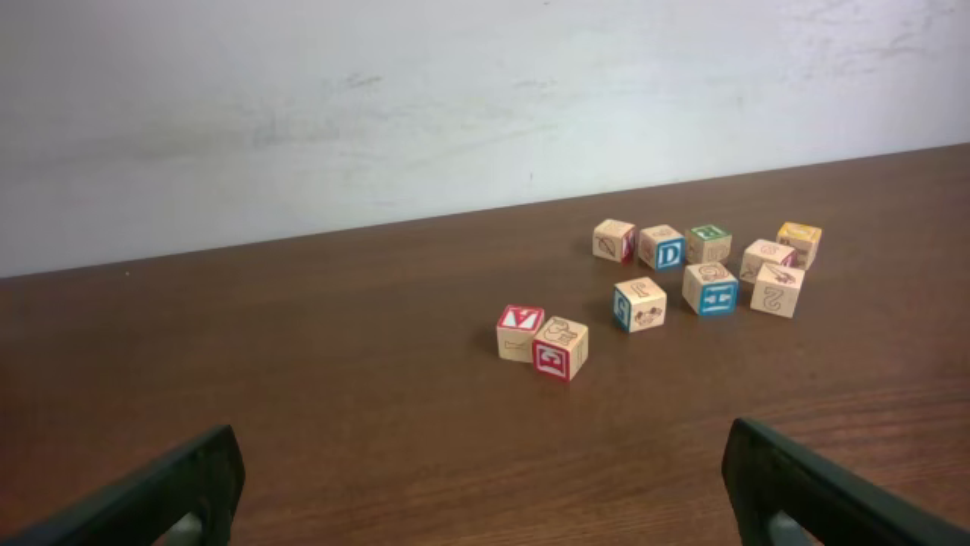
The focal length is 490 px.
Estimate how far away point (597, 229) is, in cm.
48.8
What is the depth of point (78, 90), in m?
0.51
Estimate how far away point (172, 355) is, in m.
0.42
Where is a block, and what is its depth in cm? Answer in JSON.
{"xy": [561, 343], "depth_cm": 33.9}
